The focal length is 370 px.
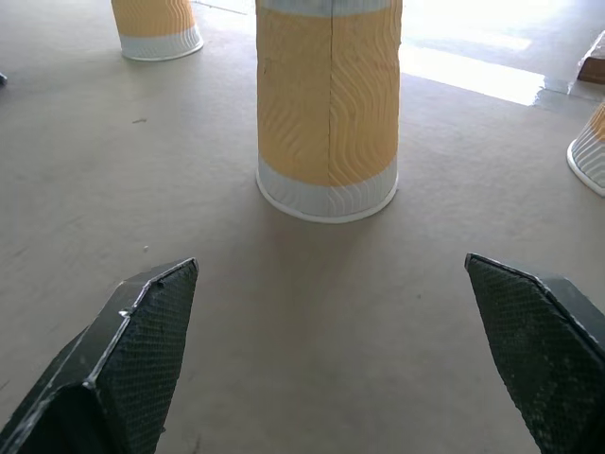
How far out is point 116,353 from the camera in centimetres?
6.2

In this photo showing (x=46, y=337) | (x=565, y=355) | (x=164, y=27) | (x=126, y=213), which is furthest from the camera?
(x=164, y=27)

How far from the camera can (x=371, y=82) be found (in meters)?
0.139

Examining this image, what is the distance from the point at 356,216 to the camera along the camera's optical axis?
0.541ft

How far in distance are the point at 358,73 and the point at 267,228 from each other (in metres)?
0.073

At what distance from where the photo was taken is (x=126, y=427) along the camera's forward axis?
6.2 cm

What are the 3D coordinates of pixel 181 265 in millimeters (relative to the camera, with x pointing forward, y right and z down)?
(90, -27, 8)

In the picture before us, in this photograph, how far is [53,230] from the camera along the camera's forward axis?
0.548 feet

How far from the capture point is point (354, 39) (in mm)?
128

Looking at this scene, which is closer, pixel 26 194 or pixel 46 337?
pixel 46 337

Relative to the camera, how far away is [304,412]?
0.361 feet

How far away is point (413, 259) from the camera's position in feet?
0.493

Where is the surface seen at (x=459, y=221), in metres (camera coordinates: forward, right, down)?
(0.164, 0.073, -0.004)

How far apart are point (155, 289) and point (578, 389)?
0.079 metres

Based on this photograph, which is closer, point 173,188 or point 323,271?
point 323,271

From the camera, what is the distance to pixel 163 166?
200 mm

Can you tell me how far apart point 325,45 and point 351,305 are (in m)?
0.092

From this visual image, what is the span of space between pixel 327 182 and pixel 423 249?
4.9 cm

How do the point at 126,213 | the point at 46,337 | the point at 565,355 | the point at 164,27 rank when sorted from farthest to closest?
the point at 164,27 → the point at 126,213 → the point at 46,337 → the point at 565,355

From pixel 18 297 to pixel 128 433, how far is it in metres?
0.110

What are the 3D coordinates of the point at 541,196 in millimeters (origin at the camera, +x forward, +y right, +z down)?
(175, 117, -16)

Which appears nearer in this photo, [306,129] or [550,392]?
[550,392]

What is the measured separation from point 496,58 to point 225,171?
0.240 m
